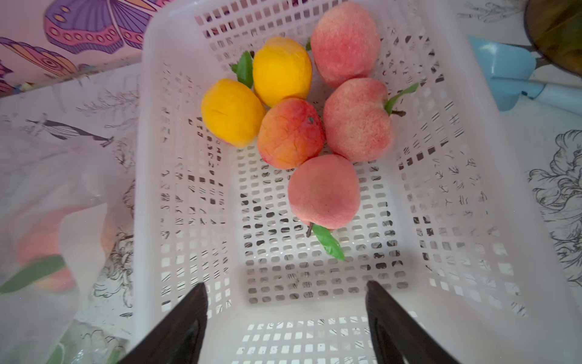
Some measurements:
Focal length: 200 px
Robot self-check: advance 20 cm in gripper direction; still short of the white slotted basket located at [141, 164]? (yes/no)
No.
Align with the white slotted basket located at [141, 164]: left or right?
Left for the white slotted basket located at [141, 164].
